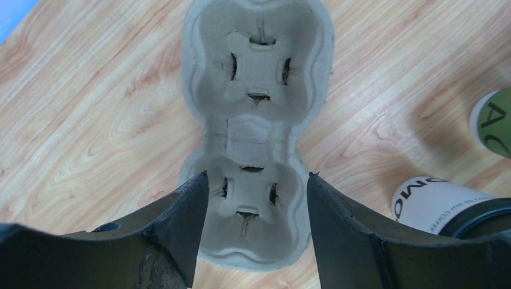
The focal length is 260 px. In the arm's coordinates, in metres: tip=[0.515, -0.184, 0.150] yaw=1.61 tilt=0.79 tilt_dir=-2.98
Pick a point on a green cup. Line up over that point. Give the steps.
Green cup: at (490, 120)
Going straight down, the gripper lands at: (266, 161)
Gap right in the image ~ 0.193 m
Gap up in the image ~ 0.035 m
Image right, in the arm's axes = (cos(yaw), sin(yaw)) = (cos(1.61), sin(1.61)) = (-0.039, 0.999)
Image up, in the arm's axes = (-sin(yaw), cos(yaw)) = (-0.999, -0.039)
Move = gap right * image right + gap up * image up = 0.193 * (-0.039, 0.999) + 0.035 * (-0.999, -0.039) = (-0.042, 0.191) m
New position = tip + move = (0.515, -0.184) + (-0.042, 0.191) = (0.473, 0.007) m
Distance to move = sqrt((-0.042)**2 + 0.191**2) = 0.196 m
Lined up to begin with (within 0.02 m)? 0.196 >= 0.02, so no
